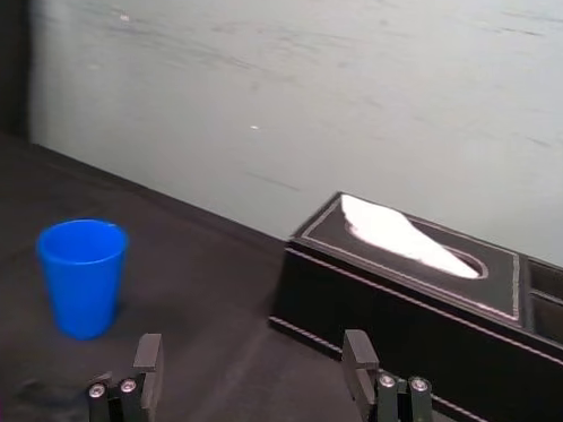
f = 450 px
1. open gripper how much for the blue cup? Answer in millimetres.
About 54mm across.
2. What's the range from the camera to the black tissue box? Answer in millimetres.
The camera is 296mm from the black tissue box.
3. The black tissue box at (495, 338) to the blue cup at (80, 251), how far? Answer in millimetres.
Somewhere around 316mm.
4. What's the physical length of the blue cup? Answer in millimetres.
About 96mm, I think.
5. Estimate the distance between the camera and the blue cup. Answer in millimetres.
Approximately 373mm.
